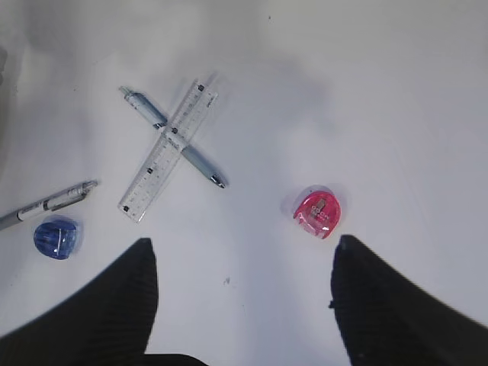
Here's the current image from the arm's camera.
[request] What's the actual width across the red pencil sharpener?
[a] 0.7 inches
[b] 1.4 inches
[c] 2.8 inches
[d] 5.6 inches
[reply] b
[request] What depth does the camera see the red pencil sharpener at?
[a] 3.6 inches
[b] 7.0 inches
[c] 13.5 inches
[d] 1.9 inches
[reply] c
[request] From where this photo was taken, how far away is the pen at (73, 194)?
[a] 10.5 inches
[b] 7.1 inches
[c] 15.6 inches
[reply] c
